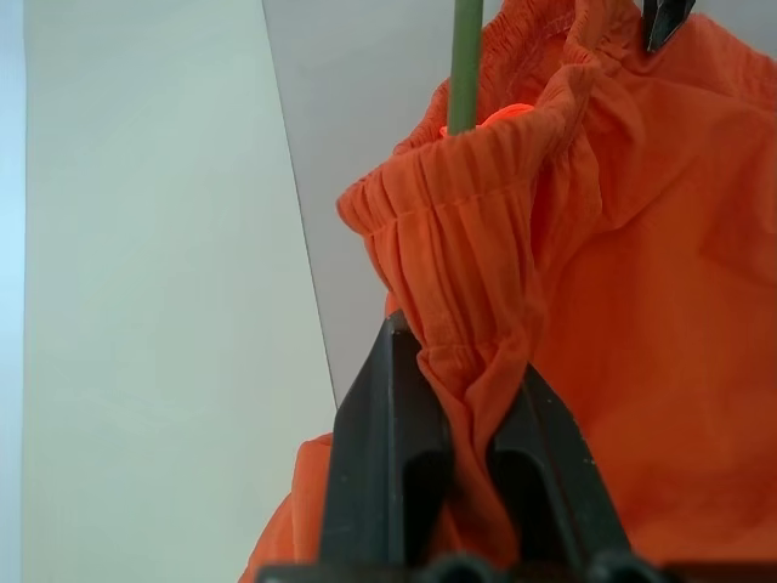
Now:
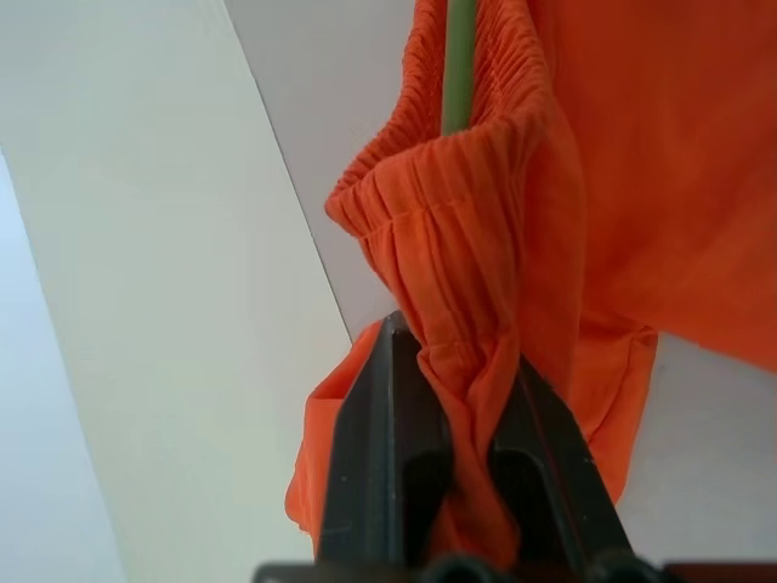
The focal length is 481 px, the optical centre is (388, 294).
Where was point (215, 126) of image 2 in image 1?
[247, 222]
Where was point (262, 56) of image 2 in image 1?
[307, 170]
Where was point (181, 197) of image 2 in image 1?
[197, 279]
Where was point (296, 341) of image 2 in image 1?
[286, 447]
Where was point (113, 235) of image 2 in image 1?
[117, 300]
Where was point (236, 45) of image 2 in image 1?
[283, 155]
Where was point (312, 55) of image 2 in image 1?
[355, 179]
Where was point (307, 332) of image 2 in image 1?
[300, 439]
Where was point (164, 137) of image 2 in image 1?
[193, 221]
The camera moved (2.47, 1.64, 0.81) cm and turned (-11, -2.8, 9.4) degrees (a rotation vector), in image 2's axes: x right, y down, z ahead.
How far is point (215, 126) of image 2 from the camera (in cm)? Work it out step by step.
Match in image 1: (247, 222)
Lens distortion: small
Corrected for the turn = (247, 222) rotated by (11, 2.8, -9.4) degrees = (249, 149)
Disparity in x = 249 − 215 = 34 px
Pixels from centre = 249 − 388 = -139 px
Depth = (focal length × move right − pixels from centre × move ahead) / disparity = (481 × 2.47 − (-139) × 0.81) / 34 = (1188.07 − (-112.59)) / 34 = 1300.66 / 34 = 38.3 cm
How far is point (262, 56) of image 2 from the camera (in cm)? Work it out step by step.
Match in image 1: (307, 170)
Lens distortion: small
Corrected for the turn = (307, 170) rotated by (11, 2.8, -9.4) degrees = (298, 81)
Disparity in x = 298 − 262 = 36 px
Pixels from centre = 298 − 388 = -90 px
Depth = (focal length × move right − pixels from centre × move ahead) / disparity = (481 × 2.47 − (-90) × 0.81) / 36 = (1188.07 − (-72.9)) / 36 = 1260.97 / 36 = 35.0 cm
